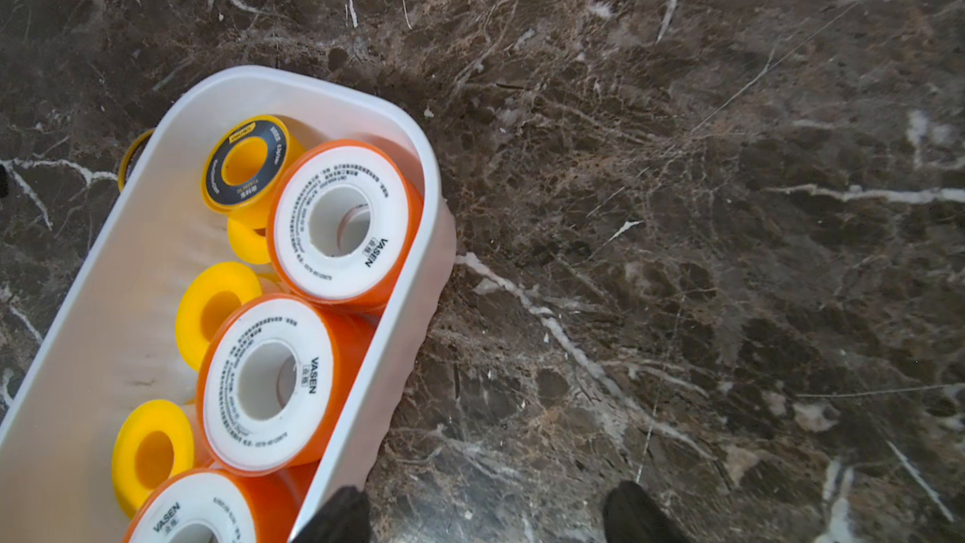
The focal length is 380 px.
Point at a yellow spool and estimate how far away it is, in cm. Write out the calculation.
Position in the image: (260, 147)
Edges: (225, 214), (275, 116)
Apparent span = √((275 - 225)² + (214 - 116)²) = 110 px
True span ≈ 5.6 cm
Depth = focal length · true span / apparent span = 380 · 5.6 / 110 = 19.3 cm
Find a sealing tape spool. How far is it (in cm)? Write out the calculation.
Position in the image: (347, 203)
Edges: (315, 303), (368, 144)
Apparent span = √((368 - 315)² + (303 - 144)²) = 168 px
True span ≈ 7.2 cm
Depth = focal length · true span / apparent span = 380 · 7.2 / 168 = 16.3 cm
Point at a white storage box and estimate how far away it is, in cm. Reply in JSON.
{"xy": [49, 525], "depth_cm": 18.2}
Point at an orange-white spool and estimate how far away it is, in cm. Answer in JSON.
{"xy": [286, 351], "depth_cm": 17.2}
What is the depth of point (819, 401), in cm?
16.3
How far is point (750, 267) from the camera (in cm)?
18.0
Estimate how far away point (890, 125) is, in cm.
17.9
